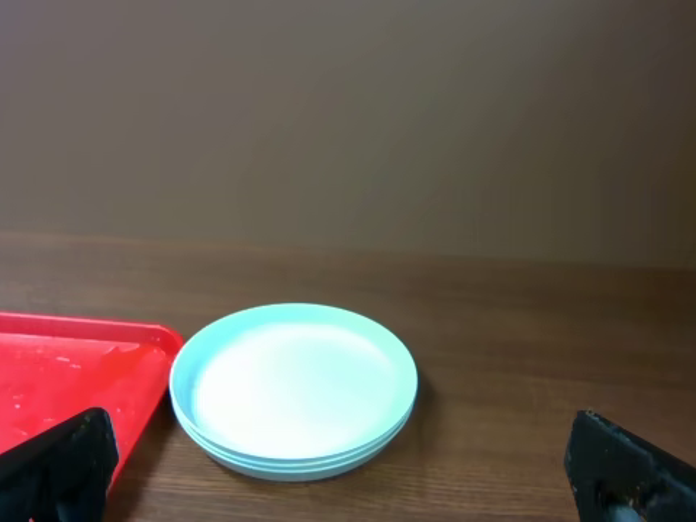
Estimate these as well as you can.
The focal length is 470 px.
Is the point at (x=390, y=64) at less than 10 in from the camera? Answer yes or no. no
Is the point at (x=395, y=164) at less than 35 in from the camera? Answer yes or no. yes
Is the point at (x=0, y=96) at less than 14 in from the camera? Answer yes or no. no
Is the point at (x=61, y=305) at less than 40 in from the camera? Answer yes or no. yes
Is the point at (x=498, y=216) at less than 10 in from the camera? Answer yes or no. no
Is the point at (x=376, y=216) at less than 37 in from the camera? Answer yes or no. yes
